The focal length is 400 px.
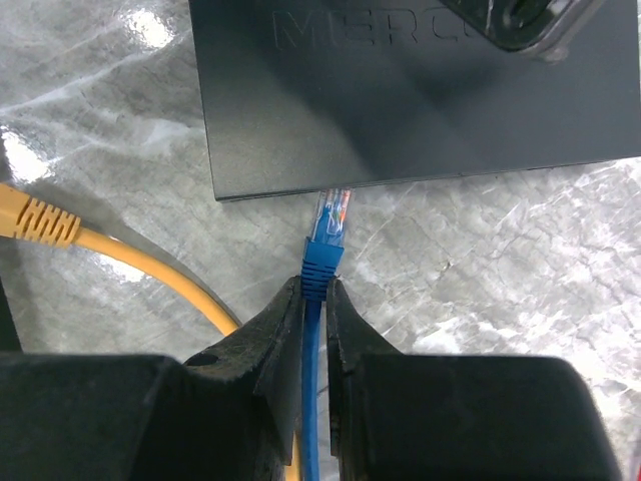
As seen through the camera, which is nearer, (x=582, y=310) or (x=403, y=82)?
(x=403, y=82)

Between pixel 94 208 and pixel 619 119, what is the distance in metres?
0.192

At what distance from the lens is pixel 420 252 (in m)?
0.161

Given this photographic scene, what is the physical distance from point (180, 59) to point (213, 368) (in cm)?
13.2

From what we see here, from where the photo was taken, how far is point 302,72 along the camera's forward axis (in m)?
0.122

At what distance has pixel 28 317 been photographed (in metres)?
0.136

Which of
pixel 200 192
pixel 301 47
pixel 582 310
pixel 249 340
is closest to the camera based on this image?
pixel 249 340

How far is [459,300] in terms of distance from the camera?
166 millimetres

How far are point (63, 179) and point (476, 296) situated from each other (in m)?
0.164

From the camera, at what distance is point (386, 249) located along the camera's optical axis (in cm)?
15.8

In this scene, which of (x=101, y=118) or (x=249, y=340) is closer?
(x=249, y=340)

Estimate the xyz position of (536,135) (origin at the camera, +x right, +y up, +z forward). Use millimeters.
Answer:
(74, 36, 139)

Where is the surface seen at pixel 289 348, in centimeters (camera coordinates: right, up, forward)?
(-0.8, -2.3, 8.2)

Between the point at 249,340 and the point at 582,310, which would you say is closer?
the point at 249,340

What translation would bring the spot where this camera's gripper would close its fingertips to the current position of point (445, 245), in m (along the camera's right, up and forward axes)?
(0.054, 0.016, 0.013)

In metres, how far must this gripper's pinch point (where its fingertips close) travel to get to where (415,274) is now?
0.043

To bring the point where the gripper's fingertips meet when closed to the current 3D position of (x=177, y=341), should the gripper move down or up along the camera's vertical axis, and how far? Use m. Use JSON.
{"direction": "down", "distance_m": 0.020}

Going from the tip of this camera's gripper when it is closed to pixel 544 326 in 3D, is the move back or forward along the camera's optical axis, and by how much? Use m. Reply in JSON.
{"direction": "forward", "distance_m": 0.025}

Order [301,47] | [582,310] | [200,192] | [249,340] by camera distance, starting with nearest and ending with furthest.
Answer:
[249,340] < [301,47] < [200,192] < [582,310]

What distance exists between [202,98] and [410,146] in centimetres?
6.7

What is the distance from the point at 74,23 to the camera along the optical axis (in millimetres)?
132

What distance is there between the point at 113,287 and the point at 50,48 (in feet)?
0.274

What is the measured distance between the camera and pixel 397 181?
5.13 inches

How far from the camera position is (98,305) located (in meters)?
0.140

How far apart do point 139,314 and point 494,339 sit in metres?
0.144

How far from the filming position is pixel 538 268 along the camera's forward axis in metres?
0.172

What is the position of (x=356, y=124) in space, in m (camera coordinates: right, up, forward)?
(0.009, 0.036, 0.125)
